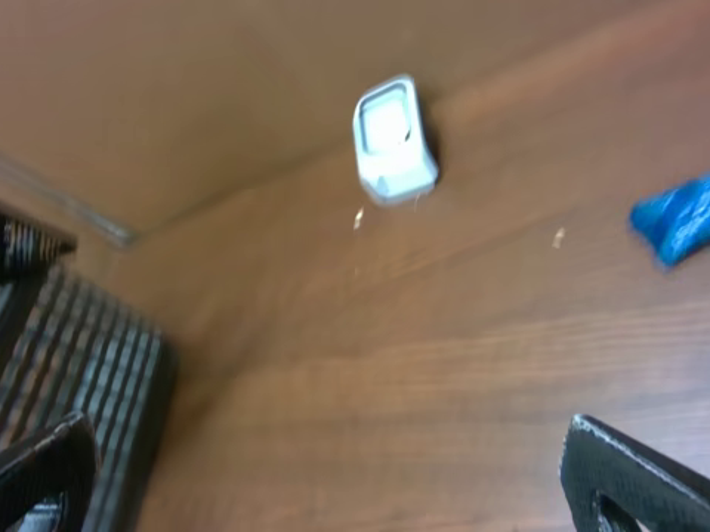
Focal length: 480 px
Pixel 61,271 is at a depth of 61cm.
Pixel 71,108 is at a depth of 78cm.
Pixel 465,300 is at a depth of 51cm.
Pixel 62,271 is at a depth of 61cm.
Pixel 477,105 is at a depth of 65cm.
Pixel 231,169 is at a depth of 88cm.
